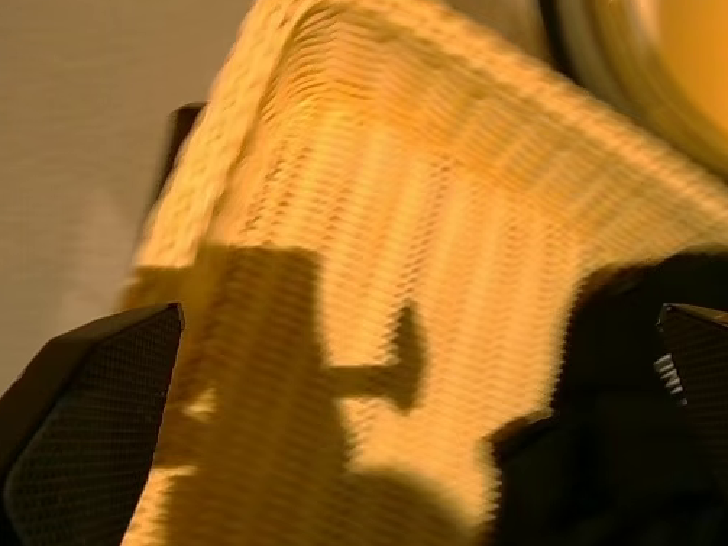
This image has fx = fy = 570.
### Measure the straight-line distance from the woven basket at <378, 206> to the spot at pixel <323, 210>.
Options: 0.3 inches | 0.6 inches | 0.2 inches | 1.1 inches
1.1 inches

### The woven basket at <378, 206> — depth?
Options: 7.3 inches | 10.7 inches
10.7 inches

### does the camera sit more than 6.8 inches from the spot at pixel <614, 190>
Options: Yes | No
Yes

### Between the spot at pixel <240, 349> and the spot at pixel <300, 494>, what's the distance?
Options: 5.2 inches | 2.6 inches
2.6 inches

### Guess how far the spot at pixel <323, 210> is from the lens.
Options: 6.0 inches | 10.4 inches
10.4 inches

### So how far is the spot at pixel <103, 296> from the spot at pixel <614, 190>?
Options: 9.1 inches | 40.3 inches | 19.2 inches | 4.3 inches
9.1 inches

### Give the depth of the spot at pixel <267, 539> relative to the camera.
Options: 23.5 inches | 9.3 inches | 14.8 inches
9.3 inches

### Guess how far the spot at pixel <240, 349> is from the lens.
Options: 9.6 inches | 4.5 inches
9.6 inches

